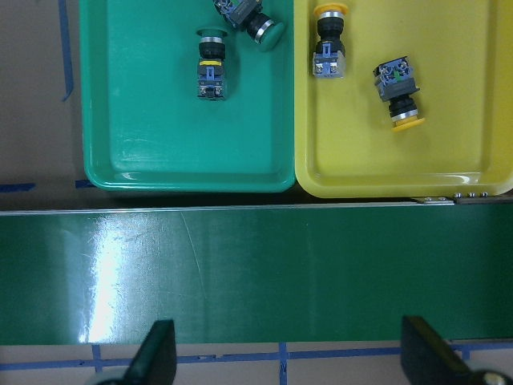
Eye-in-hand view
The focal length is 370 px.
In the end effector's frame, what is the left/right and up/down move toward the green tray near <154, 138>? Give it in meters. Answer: Shift 0.139 meters to the left and 0.090 meters up.
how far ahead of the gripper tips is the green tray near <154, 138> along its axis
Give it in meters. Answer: Around 0.305 meters forward.
